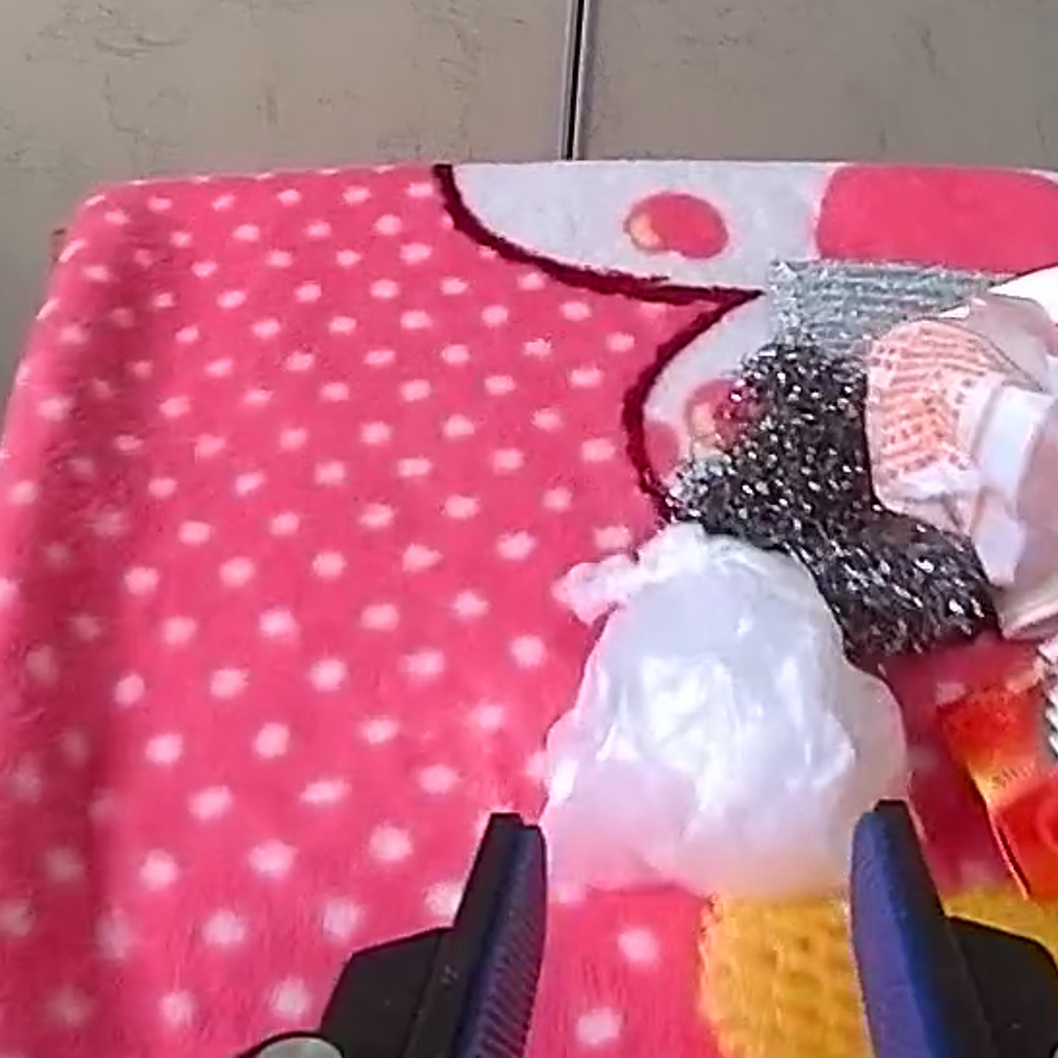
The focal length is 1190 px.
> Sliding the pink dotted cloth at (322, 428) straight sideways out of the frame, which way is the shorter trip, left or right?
left
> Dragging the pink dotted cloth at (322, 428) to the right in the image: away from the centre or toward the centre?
toward the centre
